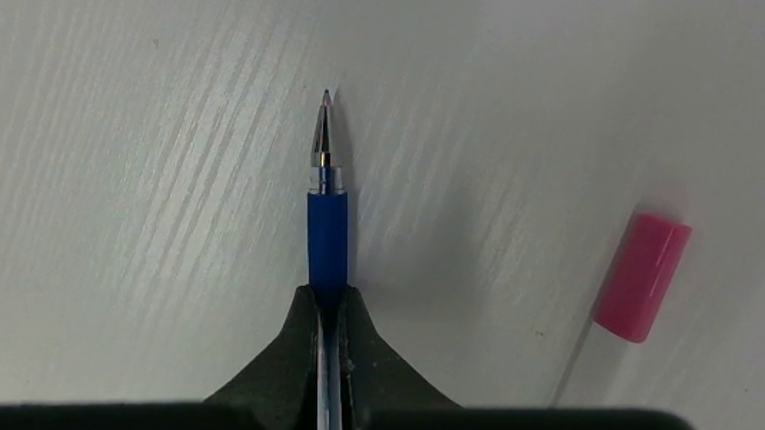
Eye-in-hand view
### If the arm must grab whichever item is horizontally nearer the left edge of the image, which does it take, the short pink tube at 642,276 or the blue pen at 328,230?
the blue pen

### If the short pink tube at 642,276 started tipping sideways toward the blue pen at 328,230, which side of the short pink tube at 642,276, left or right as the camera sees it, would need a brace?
left

